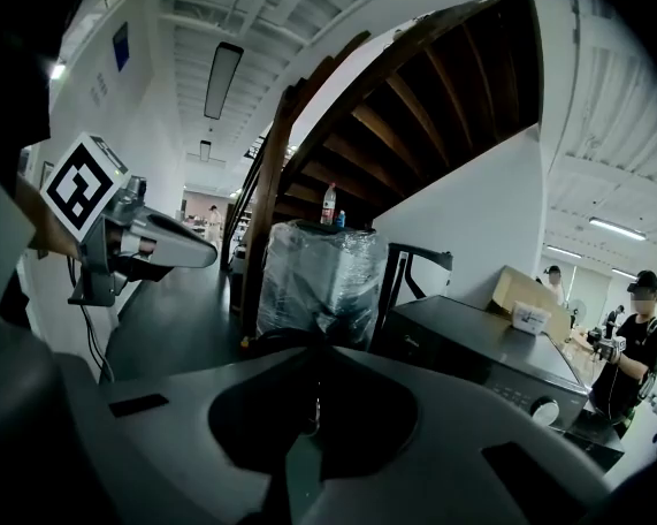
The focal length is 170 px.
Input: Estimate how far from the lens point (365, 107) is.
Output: 0.86m
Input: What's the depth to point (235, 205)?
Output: 2.43m
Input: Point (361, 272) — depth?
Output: 0.83m
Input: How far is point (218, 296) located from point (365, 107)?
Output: 2.47m
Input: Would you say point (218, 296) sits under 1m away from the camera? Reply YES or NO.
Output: NO
